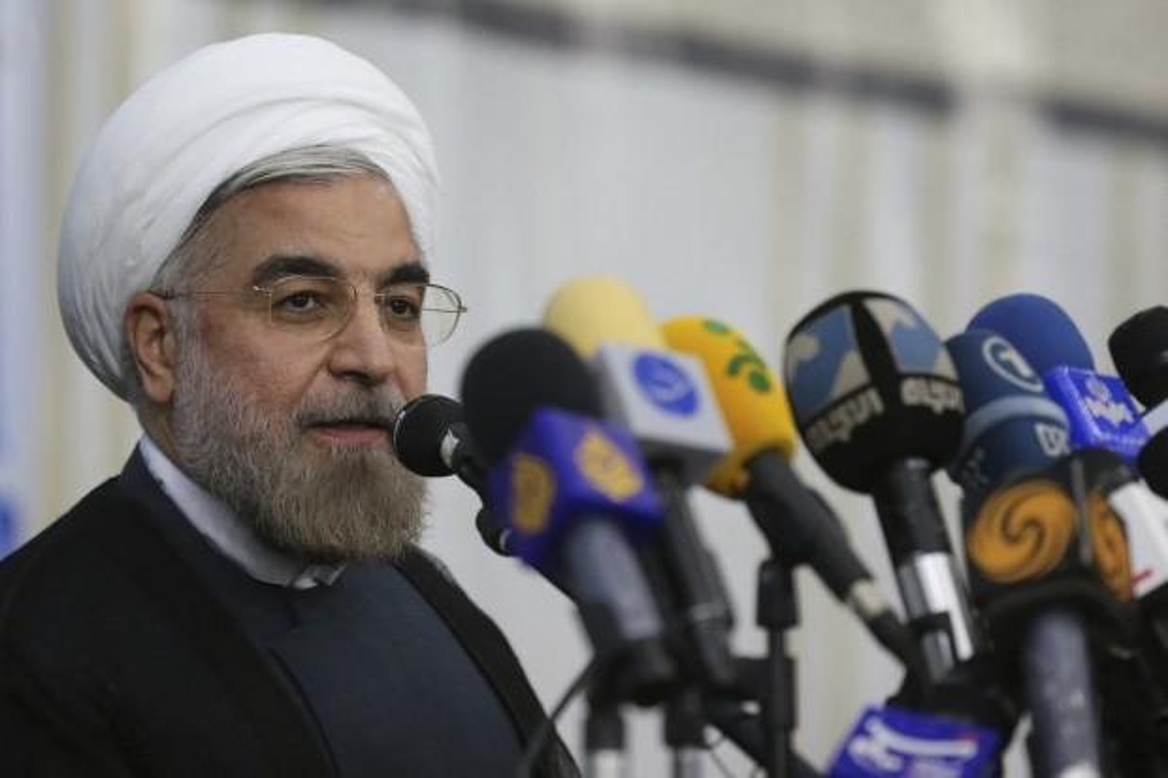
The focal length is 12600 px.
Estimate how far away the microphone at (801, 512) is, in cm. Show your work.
Opposite edges: (725, 322), (901, 663)
Real size parallel to the image plane ~ 19.0 cm
Size in the image = sqrt((901 - 725)**2 + (663 - 322)**2) = 384 px
Distance from the camera = focal length * real size / size in the image = 12600 * 19.0 / 384 = 623.4 cm
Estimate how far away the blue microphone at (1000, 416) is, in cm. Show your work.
Opposite edges: (973, 329), (973, 499)
Real size parallel to the image plane ~ 8.4 cm
Size in the image = 499 - 329 = 170 px
Distance from the camera = focal length * real size / size in the image = 12600 * 8.4 / 170 = 622.6 cm
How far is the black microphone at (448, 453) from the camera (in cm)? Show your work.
Opposite edges: (440, 394), (497, 554)
Real size parallel to the image plane ~ 8.6 cm
Size in the image = sqrt((497 - 440)**2 + (554 - 394)**2) = 170 px
Distance from the camera = focal length * real size / size in the image = 12600 * 8.6 / 170 = 637.4 cm
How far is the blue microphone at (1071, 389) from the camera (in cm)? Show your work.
Opposite edges: (986, 304), (1134, 466)
Real size parallel to the image plane ~ 11.1 cm
Size in the image = sqrt((1134 - 986)**2 + (466 - 304)**2) = 219 px
Distance from the camera = focal length * real size / size in the image = 12600 * 11.1 / 219 = 638.6 cm
